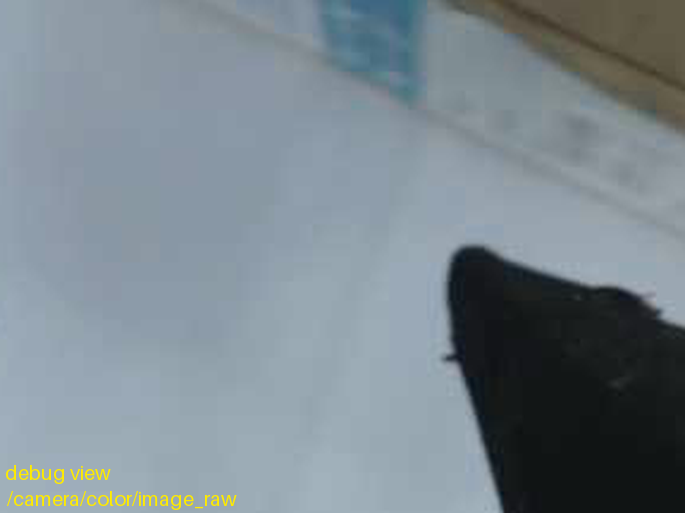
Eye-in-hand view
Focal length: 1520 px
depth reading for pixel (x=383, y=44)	26.5 cm
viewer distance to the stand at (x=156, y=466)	30.2 cm
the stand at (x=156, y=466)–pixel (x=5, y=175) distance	6.7 cm
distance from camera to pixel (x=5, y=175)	30.7 cm
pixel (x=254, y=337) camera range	30.2 cm
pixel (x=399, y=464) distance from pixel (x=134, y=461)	5.3 cm
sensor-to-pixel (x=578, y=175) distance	28.1 cm
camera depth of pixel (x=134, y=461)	30.2 cm
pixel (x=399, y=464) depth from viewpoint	29.5 cm
